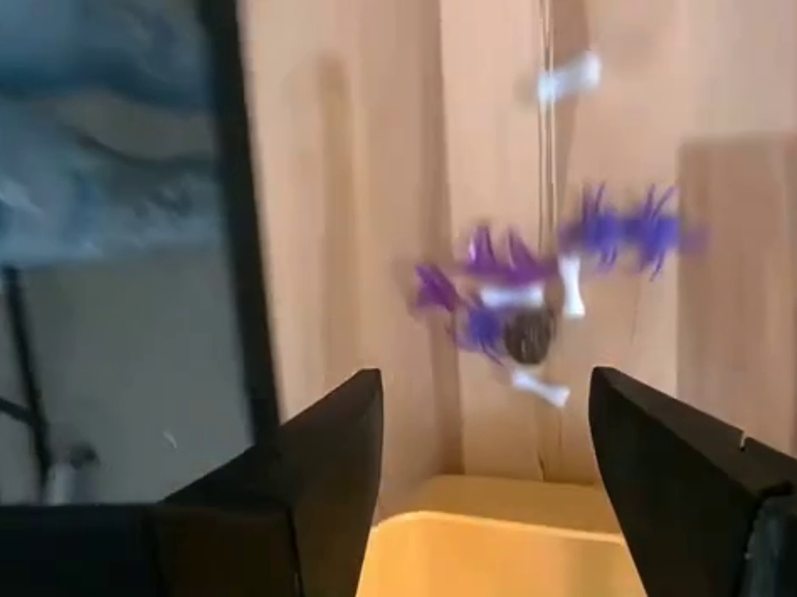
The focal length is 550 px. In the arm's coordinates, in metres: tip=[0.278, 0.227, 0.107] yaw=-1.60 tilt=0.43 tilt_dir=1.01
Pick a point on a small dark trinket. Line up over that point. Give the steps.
Small dark trinket: at (530, 325)
Spot straight below the gripper: (576, 304)
Gap right in the image ≈ -0.018 m
Gap up in the image ≈ -0.010 m
Image right, in the arm's axes = (cos(yaw), sin(yaw)) = (cos(-1.60), sin(-1.60)) = (-0.029, -1.000)
Image up, in the arm's axes = (-sin(yaw), cos(yaw)) = (1.000, -0.029)
Move = gap right * image right + gap up * image up = -0.018 * (-0.029, -1.000) + (-0.010) * (1.000, -0.029) = (-0.009, 0.018) m
New position = tip + move = (0.278, 0.227) + (-0.009, 0.018) = (0.269, 0.245) m
Length of the move = sqrt((-0.009)^2 + 0.018^2) = 0.02012 m
Lined up before moving (within 0.02 m)? 0.02012 >= 0.02, so no
